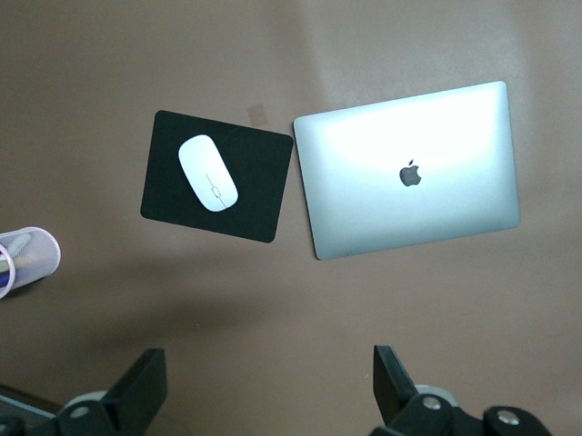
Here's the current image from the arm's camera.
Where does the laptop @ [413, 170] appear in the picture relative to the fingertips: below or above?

above

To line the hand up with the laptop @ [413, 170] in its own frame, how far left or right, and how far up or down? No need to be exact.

right: 18 centimeters, then up: 11 centimeters

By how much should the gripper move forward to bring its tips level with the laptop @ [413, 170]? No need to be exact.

35 centimeters

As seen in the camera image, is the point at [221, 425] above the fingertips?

no

